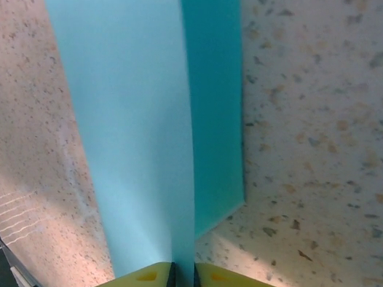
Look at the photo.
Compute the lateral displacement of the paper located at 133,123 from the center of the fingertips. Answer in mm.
left 19
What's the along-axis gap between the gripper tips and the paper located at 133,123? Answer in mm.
40
